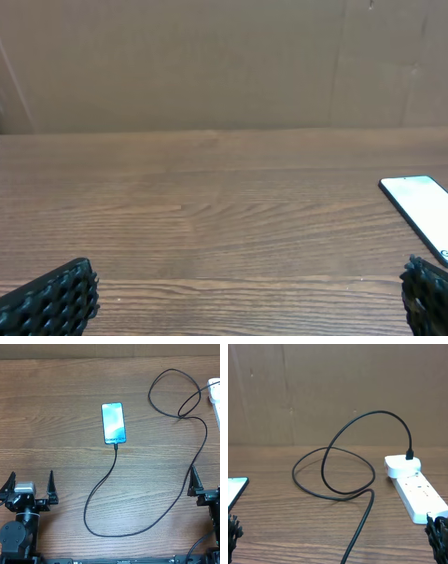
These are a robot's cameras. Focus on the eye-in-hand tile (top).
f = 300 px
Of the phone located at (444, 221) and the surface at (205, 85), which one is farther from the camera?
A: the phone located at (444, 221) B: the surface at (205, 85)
B
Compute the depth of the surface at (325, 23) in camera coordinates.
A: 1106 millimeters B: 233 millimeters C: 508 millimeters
C
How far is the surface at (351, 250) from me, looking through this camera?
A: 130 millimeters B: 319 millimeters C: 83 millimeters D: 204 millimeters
B
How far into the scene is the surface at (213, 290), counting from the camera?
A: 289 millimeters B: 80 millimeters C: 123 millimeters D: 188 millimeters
A
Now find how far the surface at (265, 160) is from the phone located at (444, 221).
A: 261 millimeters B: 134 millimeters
A
